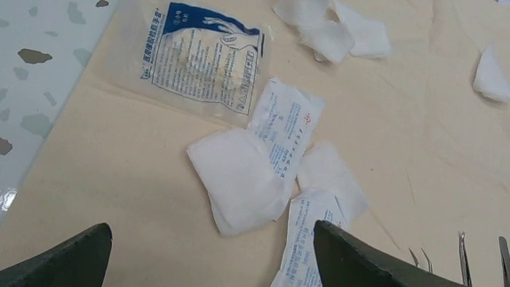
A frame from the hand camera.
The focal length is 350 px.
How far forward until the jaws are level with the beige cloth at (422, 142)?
approximately 16.4 centimetres

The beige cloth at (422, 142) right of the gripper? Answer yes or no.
yes

